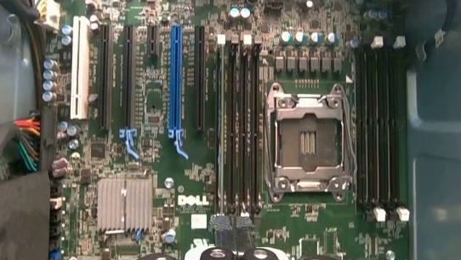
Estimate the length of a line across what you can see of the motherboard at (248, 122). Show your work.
Physical size ≈ 30.7 cm
Edges: (58, 127), (404, 119)
Size in pixels = √((404 - 58)² + (127 - 119)²) = 346 px
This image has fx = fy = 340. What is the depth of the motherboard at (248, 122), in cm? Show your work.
Depth = focal length · physical size / size in pixels = 340 · 30.7 / 346 = 30.2 cm
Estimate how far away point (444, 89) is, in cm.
26.3
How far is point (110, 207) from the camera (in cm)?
28.3
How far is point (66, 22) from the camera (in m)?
0.30
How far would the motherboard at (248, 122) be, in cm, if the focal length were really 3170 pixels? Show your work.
Depth = focal length · physical size / size in pixels = 3170 · 30.7 / 346 = 281.3 cm
